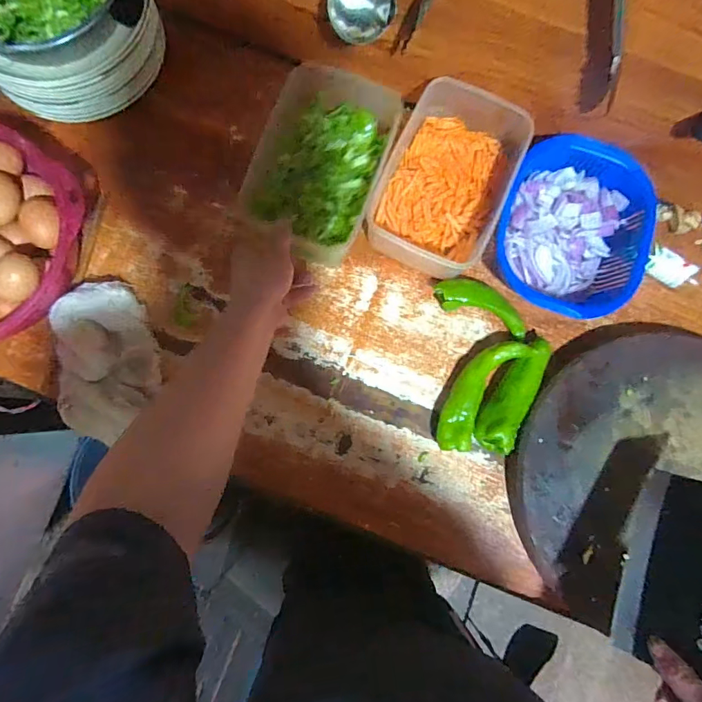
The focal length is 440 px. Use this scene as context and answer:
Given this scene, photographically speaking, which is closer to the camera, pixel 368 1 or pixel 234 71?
pixel 368 1

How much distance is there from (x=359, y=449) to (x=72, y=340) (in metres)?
0.363

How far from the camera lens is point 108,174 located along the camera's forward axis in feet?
1.903

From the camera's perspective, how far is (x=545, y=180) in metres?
0.580

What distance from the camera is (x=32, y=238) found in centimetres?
47.0

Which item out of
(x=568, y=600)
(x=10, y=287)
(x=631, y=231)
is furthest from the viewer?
(x=631, y=231)

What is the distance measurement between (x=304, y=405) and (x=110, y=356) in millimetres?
236

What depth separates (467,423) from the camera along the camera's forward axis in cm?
52.0

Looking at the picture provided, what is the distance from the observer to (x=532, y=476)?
51.1cm

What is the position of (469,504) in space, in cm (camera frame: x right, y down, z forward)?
(14.5, 18.8, 53.6)

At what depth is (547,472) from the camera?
51.2cm

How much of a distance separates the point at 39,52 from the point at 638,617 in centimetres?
82.6

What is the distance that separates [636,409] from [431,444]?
9.71 inches

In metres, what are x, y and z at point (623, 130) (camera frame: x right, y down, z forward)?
(0.336, -0.271, 0.541)

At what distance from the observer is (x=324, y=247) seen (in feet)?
1.777

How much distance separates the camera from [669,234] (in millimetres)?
601

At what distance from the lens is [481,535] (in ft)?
1.738

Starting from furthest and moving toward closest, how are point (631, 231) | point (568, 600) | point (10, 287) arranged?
point (631, 231) → point (568, 600) → point (10, 287)

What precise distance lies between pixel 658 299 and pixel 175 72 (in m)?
0.710

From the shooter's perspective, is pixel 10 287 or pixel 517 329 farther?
pixel 517 329

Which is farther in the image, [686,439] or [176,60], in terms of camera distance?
[176,60]

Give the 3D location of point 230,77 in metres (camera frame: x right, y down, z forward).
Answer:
(-0.170, -0.386, 0.619)

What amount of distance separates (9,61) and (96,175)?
0.136 m
